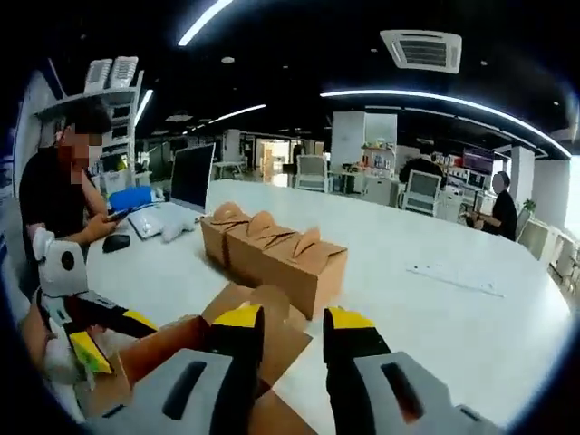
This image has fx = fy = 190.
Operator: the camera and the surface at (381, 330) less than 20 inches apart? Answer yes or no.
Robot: yes
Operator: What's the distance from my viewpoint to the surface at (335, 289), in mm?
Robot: 283 millimetres
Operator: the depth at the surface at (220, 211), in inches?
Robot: 14.8 inches
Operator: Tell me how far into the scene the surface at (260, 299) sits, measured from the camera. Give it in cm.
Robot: 13.7 centimetres
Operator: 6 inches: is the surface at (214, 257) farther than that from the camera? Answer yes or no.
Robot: yes
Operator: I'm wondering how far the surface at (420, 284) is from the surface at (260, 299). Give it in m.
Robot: 0.344 metres
